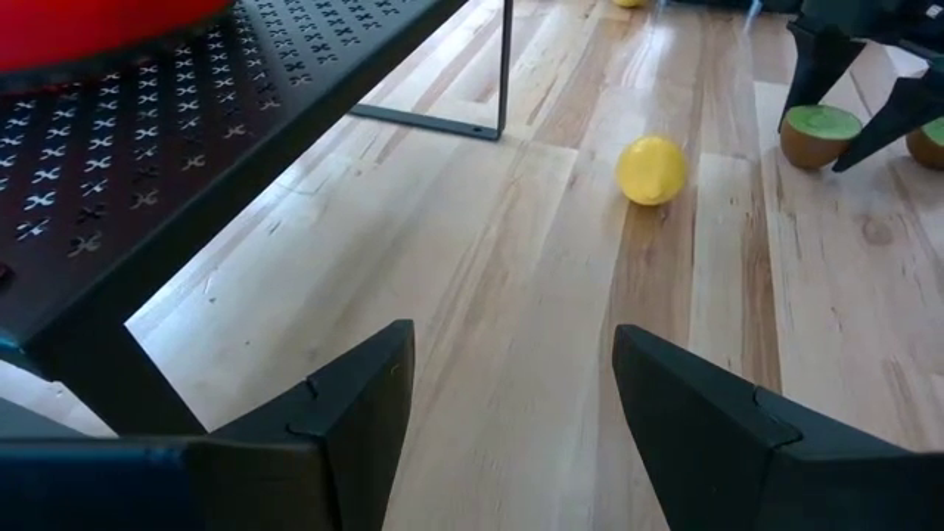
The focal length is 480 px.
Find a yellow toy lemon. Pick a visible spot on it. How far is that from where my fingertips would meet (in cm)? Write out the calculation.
Where the fingertips would meet: pixel (519, 353), depth ≈ 11.0 cm
Yellow toy lemon: pixel (651, 167), depth ≈ 29.9 cm
Ahead = object depth − fingertip depth = 29.9 − 11.0 = 18.9 cm
Right of the fingertips ≈ 10.1 cm
Down from the fingertips ≈ -8.4 cm
Straight-line distance = √(ahead² + right² + down²) = √(18.9² + 10.1² + (-8.4)²) = 23.0 cm
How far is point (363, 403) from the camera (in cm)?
7.1
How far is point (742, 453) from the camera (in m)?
0.06
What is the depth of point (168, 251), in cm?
10.8
